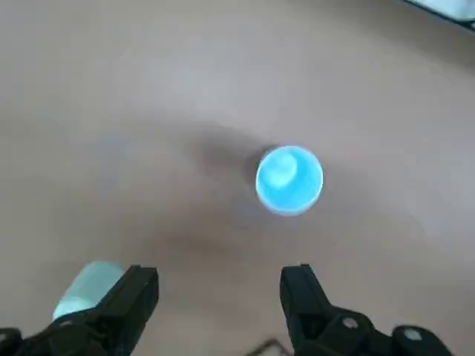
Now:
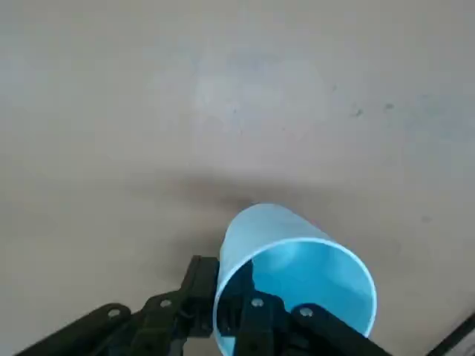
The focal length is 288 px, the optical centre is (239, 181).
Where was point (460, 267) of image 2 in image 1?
[258, 312]
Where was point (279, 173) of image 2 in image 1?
[130, 227]
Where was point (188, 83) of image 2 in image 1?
[67, 150]
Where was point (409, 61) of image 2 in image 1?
[236, 163]
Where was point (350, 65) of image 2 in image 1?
[191, 158]
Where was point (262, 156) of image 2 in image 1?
[119, 213]
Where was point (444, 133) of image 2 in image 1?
[257, 218]
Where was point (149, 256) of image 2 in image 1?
[26, 271]
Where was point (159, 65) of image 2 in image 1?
[45, 133]
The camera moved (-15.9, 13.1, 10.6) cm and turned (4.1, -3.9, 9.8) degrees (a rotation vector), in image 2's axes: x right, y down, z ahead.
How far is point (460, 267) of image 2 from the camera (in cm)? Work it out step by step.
In image 1: (258, 312)
Lens distortion: small
Corrected for the turn = (258, 312) rotated by (-4.1, 3.9, -9.8) degrees = (304, 332)
Disparity in x = 304 - 460 = -156 px
Pixels from centre = 304 - 239 = 65 px
Depth = (focal length * move right - pixels from centre * move ahead) / disparity = (288 * (-15.9) - 65 * 10.6) / (-156) = (-4579.2 - 689) / (-156) = -5268.2 / (-156) = 33.8 cm
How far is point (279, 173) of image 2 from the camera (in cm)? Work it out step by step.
In image 1: (130, 227)
Lens distortion: small
Corrected for the turn = (130, 227) rotated by (-4.1, 3.9, -9.8) degrees = (161, 263)
Disparity in x = 161 - 279 = -118 px
Pixels from centre = 161 - 239 = -78 px
Depth = (focal length * move right - pixels from centre * move ahead) / disparity = (288 * (-15.9) - (-78) * 10.6) / (-118) = (-4579.2 - (-826.8)) / (-118) = -3752.4 / (-118) = 31.8 cm
